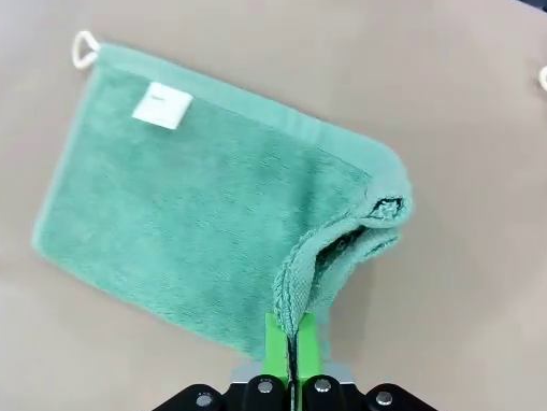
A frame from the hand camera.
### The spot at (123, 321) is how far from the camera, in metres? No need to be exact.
0.28 m.

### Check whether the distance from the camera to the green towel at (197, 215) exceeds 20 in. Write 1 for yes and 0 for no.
0

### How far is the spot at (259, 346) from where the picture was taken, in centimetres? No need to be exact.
28 cm.

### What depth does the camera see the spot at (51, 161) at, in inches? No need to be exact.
11 in.

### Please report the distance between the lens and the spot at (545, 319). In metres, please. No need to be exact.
0.27 m.

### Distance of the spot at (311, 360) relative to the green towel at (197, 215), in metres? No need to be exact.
0.18 m.

